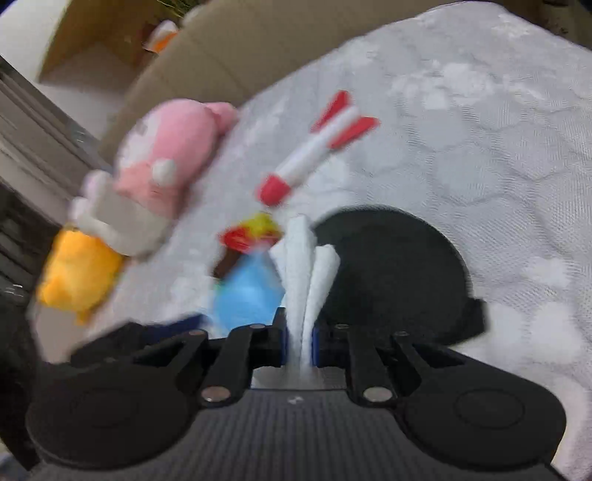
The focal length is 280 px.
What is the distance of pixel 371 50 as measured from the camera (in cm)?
42.8

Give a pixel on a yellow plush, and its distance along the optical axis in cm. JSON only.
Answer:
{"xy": [78, 274], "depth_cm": 53.1}

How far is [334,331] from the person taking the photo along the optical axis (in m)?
0.099

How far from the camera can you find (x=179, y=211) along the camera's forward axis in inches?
21.45

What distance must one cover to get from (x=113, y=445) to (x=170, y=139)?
1.852 ft

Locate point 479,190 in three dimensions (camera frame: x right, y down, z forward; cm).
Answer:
(14.2, -4.8, 17.7)

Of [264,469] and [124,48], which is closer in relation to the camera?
[264,469]

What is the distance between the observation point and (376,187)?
9.67 inches

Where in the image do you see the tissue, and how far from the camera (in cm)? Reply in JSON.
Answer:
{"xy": [303, 274], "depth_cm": 13.1}

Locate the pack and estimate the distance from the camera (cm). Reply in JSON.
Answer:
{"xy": [248, 292], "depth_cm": 16.4}

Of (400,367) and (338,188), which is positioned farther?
(338,188)

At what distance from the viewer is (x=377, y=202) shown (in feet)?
0.775

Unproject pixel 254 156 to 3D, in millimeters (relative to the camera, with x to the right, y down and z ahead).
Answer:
(-74, -165, 454)

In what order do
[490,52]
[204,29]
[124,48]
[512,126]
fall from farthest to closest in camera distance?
[124,48], [204,29], [490,52], [512,126]

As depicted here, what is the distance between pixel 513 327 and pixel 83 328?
105.7cm

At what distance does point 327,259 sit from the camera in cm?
13.9

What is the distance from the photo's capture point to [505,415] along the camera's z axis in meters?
0.039

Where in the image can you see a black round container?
(392, 274)

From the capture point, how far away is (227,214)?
0.405m

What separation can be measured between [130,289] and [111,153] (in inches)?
29.76
